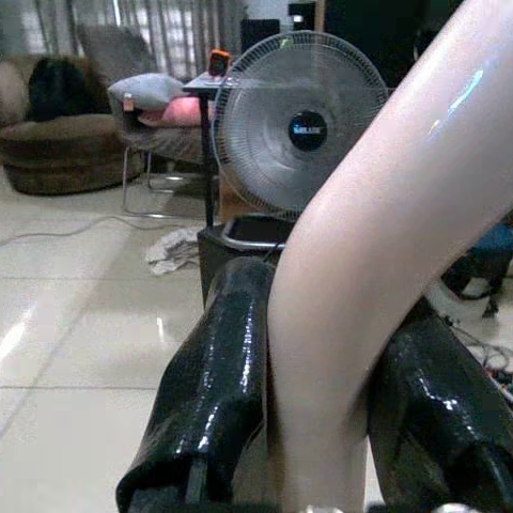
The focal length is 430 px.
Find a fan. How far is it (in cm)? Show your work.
Location: (299, 98)
Edge pixels: (230, 185), (343, 40)
Span in the image = √((343 − 230)² + (185 − 40)²) = 184 px
Actual span ≈ 42.1 cm
Depth = focal length × actual span ÷ span in the image = 430 × 42.1 ÷ 184 = 98.4 cm
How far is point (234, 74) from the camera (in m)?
0.967
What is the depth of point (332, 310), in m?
0.064
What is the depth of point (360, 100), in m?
1.021
